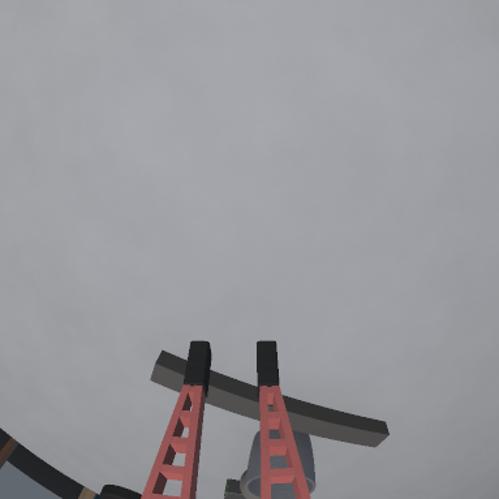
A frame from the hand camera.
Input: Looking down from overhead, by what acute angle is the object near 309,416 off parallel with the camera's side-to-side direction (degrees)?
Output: 22
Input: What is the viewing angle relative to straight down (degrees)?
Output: 21
